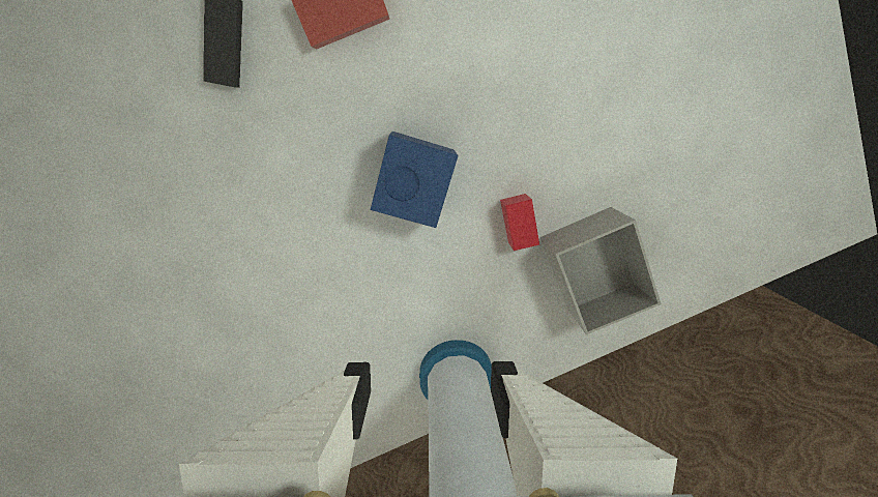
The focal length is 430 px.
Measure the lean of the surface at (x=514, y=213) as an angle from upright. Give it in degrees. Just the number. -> 89
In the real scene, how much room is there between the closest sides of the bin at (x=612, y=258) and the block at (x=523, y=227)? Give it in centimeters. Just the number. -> 0.8
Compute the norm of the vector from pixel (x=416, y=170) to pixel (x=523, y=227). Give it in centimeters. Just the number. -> 12.9
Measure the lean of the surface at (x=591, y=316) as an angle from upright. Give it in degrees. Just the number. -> 0
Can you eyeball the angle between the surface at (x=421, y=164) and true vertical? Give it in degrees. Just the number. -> 90
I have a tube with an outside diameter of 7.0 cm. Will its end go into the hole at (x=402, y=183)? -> Nope
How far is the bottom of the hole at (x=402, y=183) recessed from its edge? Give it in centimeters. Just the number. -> 0.4
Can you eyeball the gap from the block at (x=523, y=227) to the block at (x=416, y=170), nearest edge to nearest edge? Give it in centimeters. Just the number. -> 6.4
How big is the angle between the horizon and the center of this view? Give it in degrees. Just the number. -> 71
